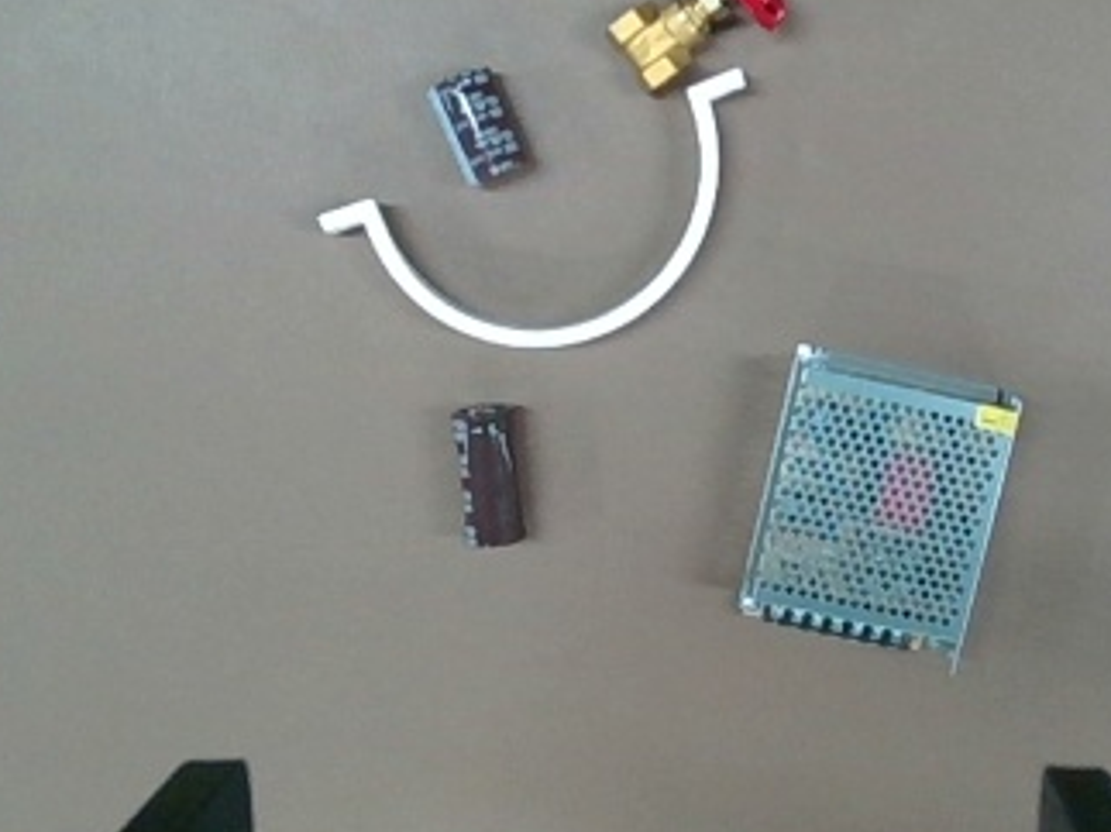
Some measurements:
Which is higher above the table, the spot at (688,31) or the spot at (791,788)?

The spot at (688,31)

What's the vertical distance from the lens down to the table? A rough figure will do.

618 millimetres

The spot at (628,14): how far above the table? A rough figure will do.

23 millimetres

